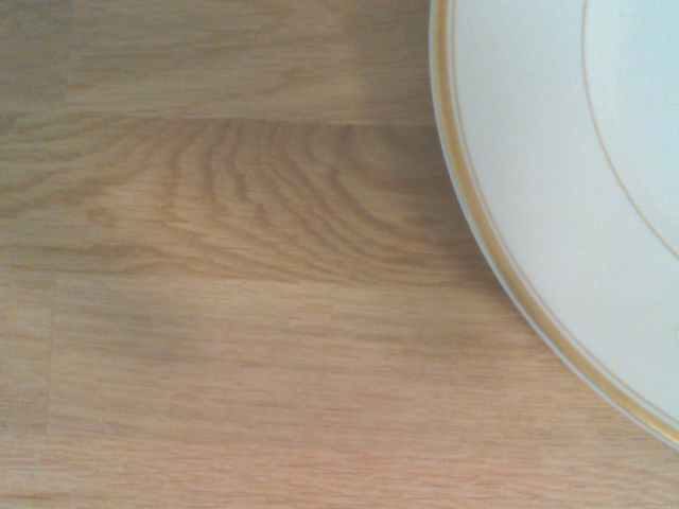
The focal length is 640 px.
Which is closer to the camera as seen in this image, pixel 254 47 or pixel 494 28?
pixel 494 28

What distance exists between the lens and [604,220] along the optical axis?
0.18 m

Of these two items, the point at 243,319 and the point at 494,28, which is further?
the point at 243,319

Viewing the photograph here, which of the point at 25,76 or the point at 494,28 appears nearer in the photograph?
the point at 494,28

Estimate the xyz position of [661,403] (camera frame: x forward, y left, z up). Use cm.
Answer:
(17.2, -8.5, -4.1)

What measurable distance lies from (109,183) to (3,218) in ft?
0.12

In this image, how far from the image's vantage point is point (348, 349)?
7.94 inches

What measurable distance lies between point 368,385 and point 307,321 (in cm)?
2.8

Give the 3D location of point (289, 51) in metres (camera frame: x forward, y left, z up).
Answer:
(0.205, 0.016, 0.063)

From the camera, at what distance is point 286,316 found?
0.665 ft

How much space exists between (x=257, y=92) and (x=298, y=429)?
0.352 ft

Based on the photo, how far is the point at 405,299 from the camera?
7.94 inches

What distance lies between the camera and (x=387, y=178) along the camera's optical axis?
0.667 feet

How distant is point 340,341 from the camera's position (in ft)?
0.66

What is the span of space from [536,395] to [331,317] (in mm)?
67

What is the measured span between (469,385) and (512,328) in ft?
0.07

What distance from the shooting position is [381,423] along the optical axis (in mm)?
201

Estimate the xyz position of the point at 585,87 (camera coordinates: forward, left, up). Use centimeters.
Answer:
(18.9, -7.1, 4.7)

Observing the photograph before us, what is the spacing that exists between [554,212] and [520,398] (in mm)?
60

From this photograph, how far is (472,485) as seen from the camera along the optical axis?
0.653 feet

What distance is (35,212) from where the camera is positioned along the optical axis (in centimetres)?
20.6
